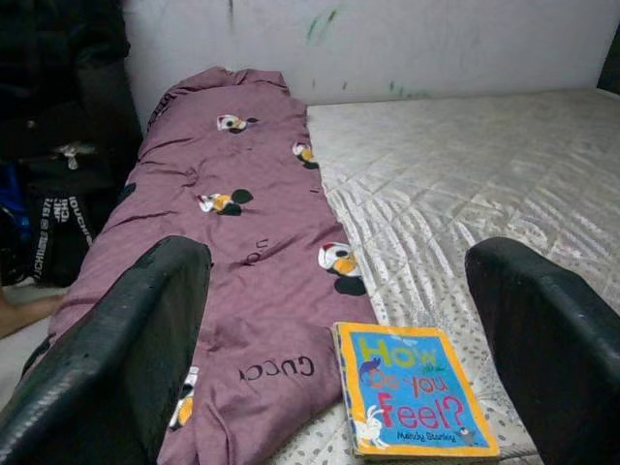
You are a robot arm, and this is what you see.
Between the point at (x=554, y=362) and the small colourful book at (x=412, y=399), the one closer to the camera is the point at (x=554, y=362).
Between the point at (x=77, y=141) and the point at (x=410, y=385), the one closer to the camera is the point at (x=410, y=385).
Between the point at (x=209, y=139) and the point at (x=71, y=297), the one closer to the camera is the point at (x=71, y=297).
